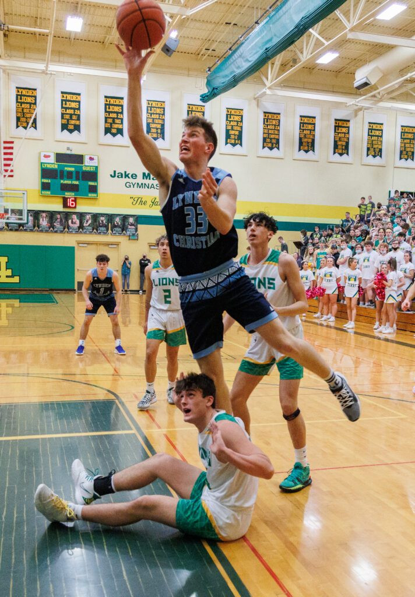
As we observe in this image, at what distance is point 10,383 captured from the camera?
650 centimetres

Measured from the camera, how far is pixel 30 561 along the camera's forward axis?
2.63 metres

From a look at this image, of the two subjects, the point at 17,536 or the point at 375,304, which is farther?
the point at 375,304

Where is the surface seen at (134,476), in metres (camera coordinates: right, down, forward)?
(-0.43, 1.03, 3.12)

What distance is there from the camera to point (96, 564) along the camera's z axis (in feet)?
8.65

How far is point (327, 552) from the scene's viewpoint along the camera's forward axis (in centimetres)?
282

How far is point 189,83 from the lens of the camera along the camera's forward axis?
2280 centimetres

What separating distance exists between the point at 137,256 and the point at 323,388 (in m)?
17.2

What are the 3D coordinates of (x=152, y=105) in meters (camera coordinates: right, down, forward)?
(-2.28, -7.98, 22.19)

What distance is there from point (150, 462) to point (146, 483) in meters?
0.13

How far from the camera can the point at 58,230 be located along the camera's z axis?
71.9 feet

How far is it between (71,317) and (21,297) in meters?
6.64

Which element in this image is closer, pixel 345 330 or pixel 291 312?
pixel 291 312

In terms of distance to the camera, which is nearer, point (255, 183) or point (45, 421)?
point (45, 421)

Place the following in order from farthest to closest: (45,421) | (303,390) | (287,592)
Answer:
1. (303,390)
2. (45,421)
3. (287,592)

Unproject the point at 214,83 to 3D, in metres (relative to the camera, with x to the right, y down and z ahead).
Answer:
(0.20, -6.37, 15.88)

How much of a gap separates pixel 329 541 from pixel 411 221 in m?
15.0

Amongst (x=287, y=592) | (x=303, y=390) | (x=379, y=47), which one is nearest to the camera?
(x=287, y=592)

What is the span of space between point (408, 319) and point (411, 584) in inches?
438

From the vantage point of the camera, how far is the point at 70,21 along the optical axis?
1788 centimetres

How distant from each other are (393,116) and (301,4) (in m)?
16.2

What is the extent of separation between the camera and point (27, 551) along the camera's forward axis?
8.92 feet

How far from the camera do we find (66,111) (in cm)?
2159
